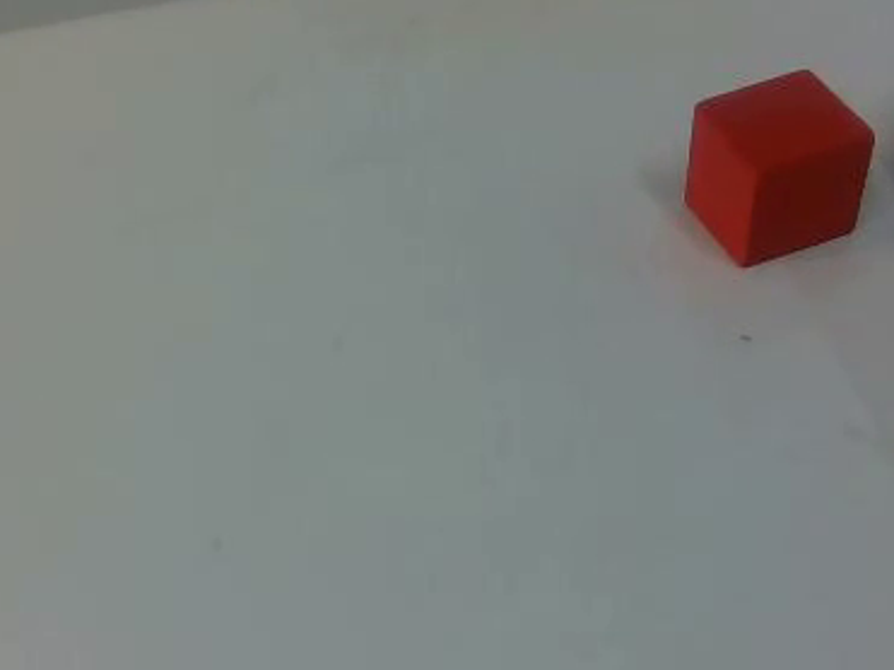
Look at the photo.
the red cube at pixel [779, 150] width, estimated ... 74 millimeters
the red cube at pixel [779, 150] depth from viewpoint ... 547 millimeters
